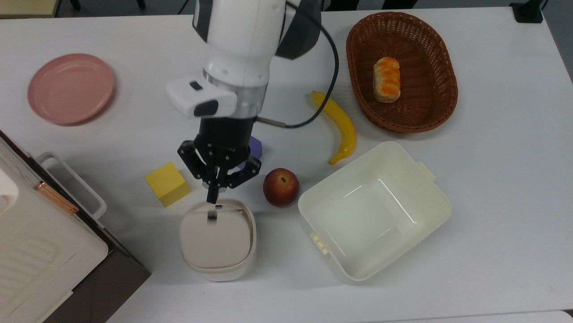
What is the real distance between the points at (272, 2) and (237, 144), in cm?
19.8
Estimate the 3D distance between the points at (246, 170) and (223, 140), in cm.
7.6
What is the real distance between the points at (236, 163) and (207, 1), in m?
0.23
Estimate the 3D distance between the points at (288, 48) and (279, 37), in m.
0.09
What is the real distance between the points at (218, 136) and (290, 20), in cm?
18.7
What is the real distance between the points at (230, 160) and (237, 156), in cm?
1.3
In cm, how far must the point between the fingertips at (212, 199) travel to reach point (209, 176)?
5.9
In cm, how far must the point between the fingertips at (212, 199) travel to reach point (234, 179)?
7.1
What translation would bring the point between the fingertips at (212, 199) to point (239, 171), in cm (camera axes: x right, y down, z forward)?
4.9, -4.7, -3.2
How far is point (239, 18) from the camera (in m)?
0.45
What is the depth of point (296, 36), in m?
0.56
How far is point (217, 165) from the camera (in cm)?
60.6
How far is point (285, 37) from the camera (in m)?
0.56
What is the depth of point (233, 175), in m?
0.64
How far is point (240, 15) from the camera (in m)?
0.45
